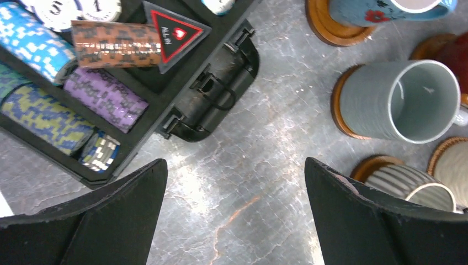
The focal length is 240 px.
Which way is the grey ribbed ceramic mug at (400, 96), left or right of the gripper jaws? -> right
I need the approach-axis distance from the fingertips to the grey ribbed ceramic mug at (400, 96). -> 17.2 centimetres
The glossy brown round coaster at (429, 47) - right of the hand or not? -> yes
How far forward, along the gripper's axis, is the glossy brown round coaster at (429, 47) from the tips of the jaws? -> 23.3 centimetres
